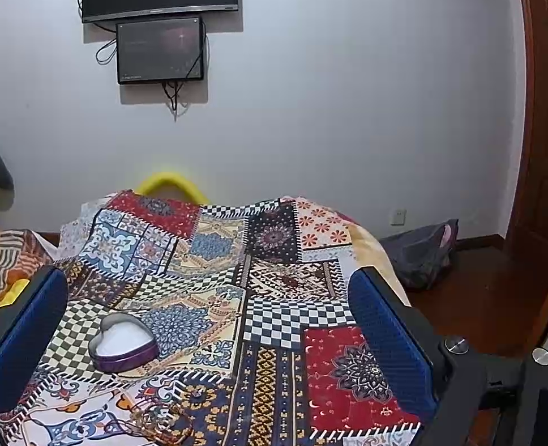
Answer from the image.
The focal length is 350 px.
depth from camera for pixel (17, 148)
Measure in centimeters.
~143.2 centimeters
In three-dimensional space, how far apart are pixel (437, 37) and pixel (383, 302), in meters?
~1.920 meters
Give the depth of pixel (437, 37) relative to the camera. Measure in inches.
~60.1 inches
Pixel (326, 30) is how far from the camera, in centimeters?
~145.2 centimeters
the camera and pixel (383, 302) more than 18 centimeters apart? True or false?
False
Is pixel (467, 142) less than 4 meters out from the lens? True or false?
True
